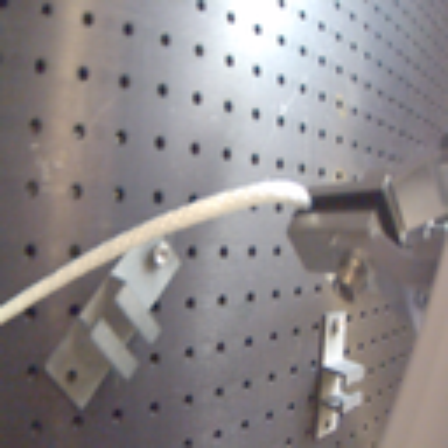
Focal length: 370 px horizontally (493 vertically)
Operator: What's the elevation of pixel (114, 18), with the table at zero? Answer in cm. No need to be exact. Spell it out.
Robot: Zero centimetres.
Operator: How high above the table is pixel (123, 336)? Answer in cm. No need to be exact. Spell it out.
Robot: Two centimetres.
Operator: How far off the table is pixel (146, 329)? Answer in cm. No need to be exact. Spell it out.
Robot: Three centimetres.
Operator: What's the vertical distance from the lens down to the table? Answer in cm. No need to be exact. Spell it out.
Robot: Twenty centimetres.
